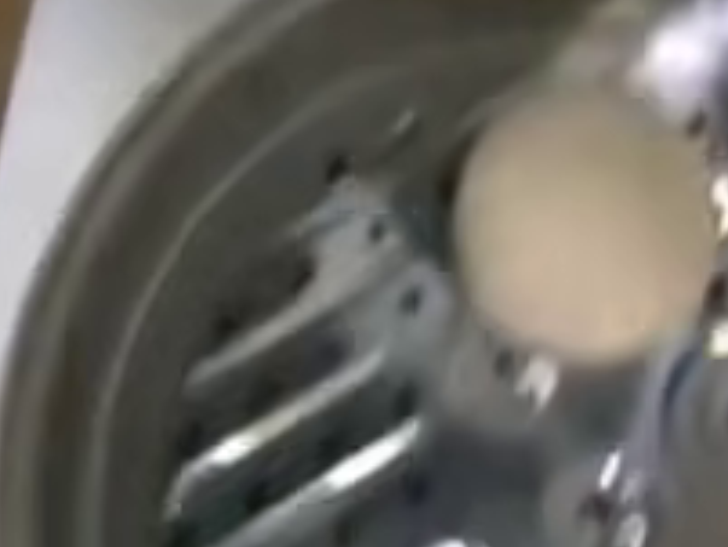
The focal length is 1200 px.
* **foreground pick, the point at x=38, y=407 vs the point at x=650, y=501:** The point at x=38, y=407.
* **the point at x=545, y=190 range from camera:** 331 millimetres.
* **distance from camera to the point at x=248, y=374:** 345 millimetres.
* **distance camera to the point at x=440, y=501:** 337 millimetres.
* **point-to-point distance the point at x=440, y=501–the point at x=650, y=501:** 61 millimetres.
